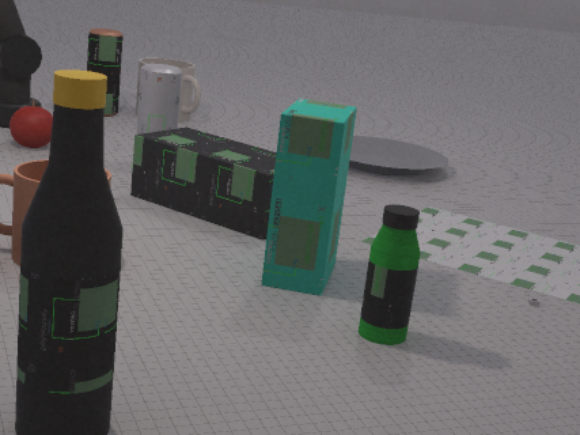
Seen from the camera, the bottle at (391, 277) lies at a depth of seven hundred ninety-one millimetres.
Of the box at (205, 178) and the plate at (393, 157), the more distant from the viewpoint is the plate.
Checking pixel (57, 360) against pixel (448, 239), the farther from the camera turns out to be pixel (448, 239).
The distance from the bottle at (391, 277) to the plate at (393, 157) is seven hundred twenty-two millimetres.
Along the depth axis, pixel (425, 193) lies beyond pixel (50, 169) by seven hundred fifty-two millimetres.
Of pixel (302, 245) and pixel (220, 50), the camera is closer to pixel (302, 245).
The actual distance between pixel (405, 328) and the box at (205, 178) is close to three hundred forty-eight millimetres.
